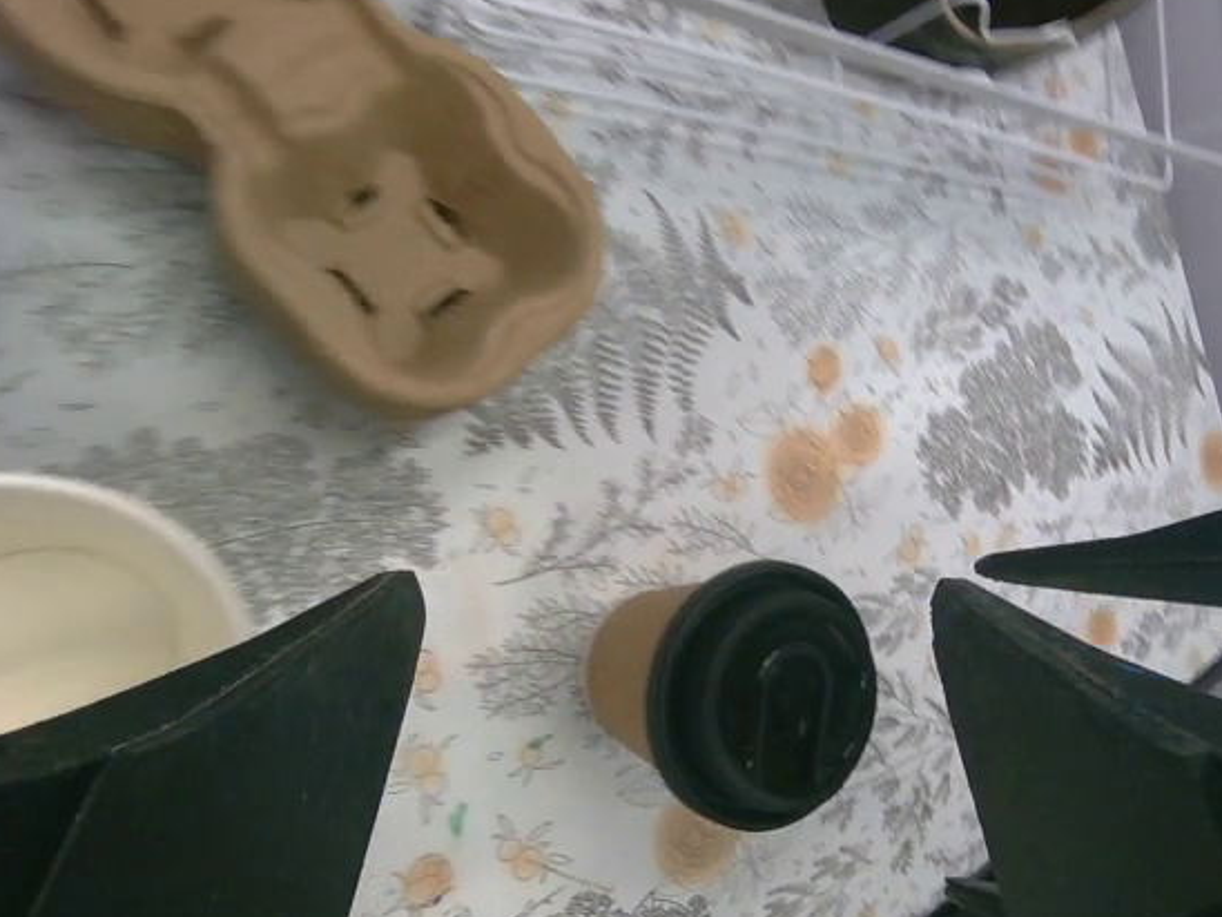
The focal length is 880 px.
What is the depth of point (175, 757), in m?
0.08
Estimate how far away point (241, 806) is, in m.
0.09
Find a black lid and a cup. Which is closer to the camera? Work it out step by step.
Black lid: pixel (761, 701), depth: about 27.8 cm
Cup: pixel (108, 596), depth: about 23.9 cm
Depths: 23.9 < 27.8
Closer to the camera: cup
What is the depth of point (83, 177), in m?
0.28
